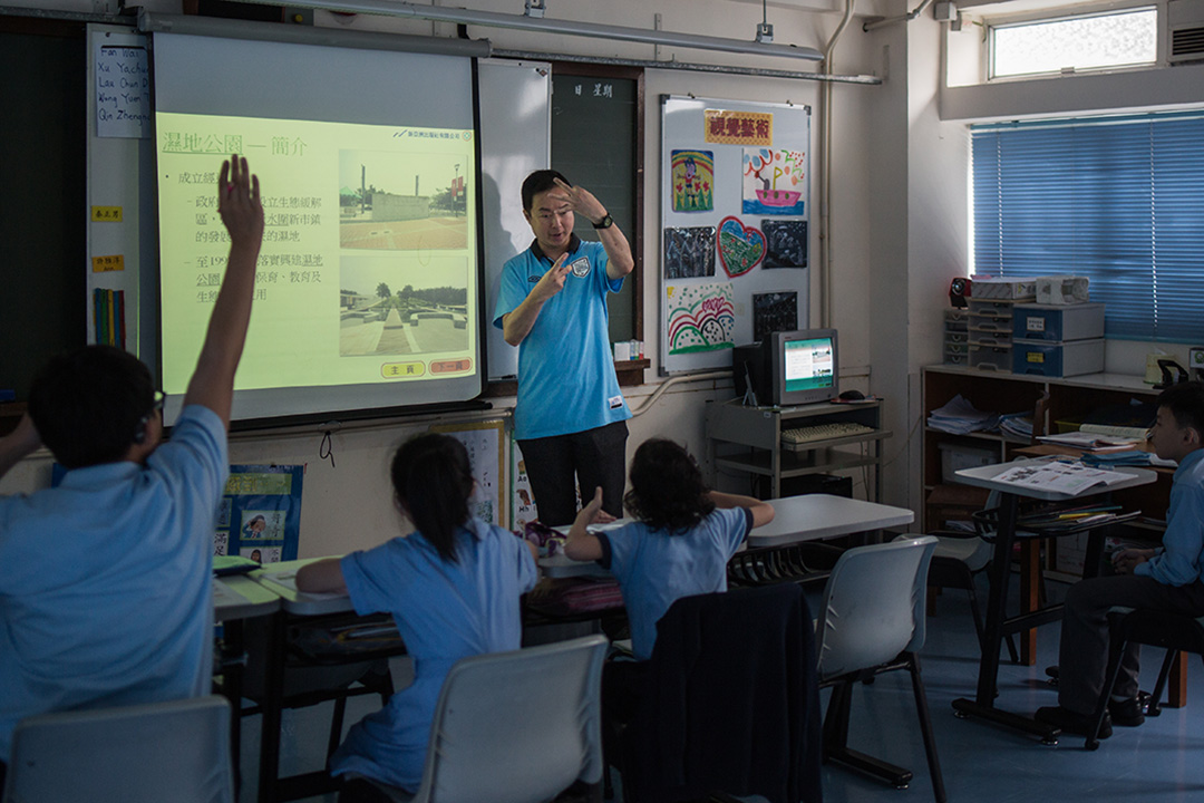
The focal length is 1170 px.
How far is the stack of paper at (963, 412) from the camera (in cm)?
599.2
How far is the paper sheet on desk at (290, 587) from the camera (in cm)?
270.7
